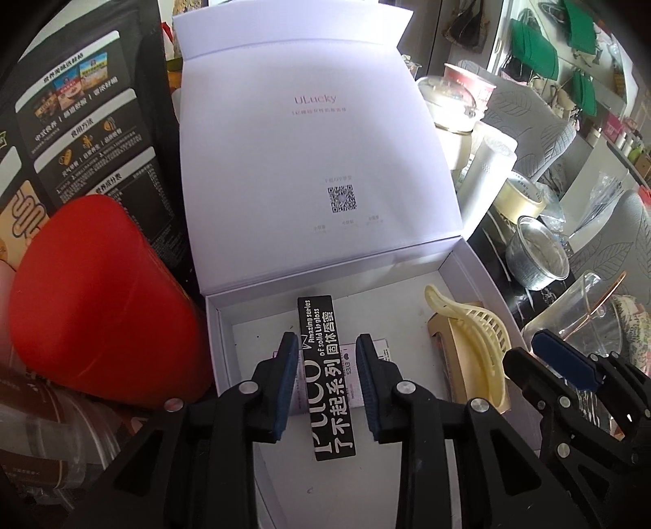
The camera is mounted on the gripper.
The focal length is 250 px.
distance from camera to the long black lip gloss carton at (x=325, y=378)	154 mm
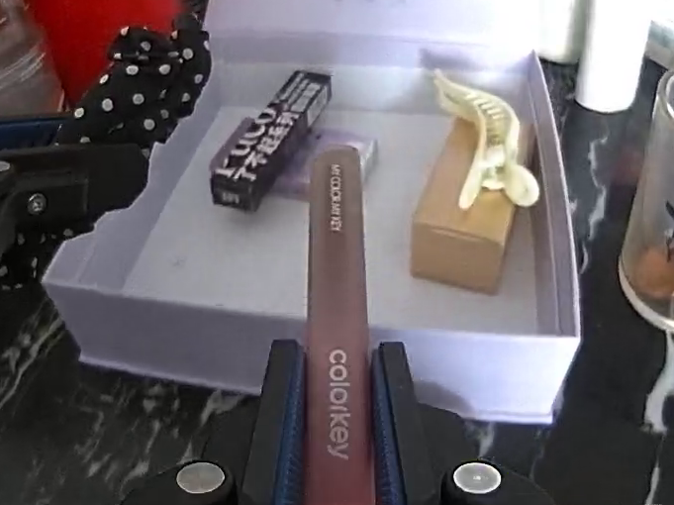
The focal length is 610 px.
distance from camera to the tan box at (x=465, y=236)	271 mm
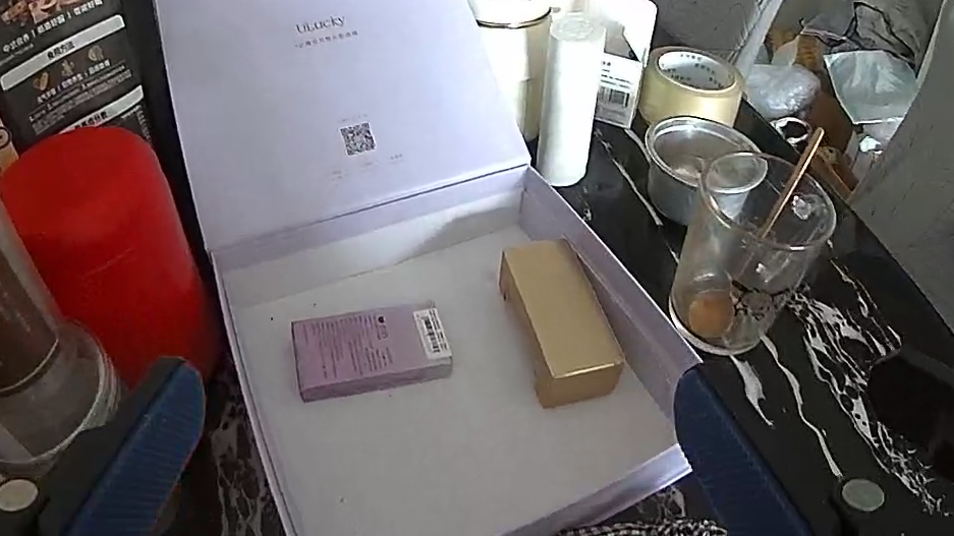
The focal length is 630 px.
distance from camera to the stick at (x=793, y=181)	338 mm
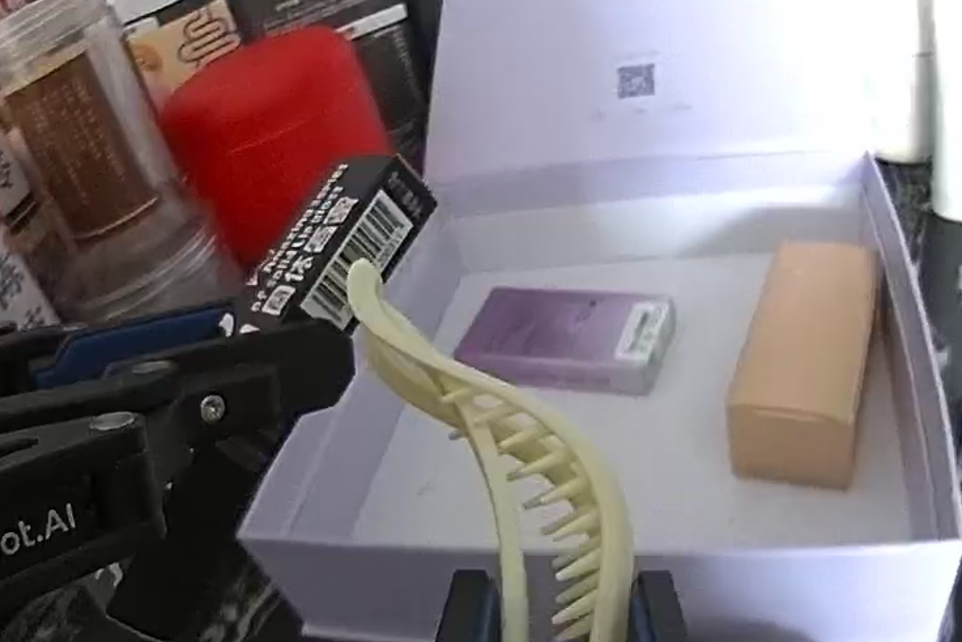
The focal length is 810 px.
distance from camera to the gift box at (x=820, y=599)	211 mm
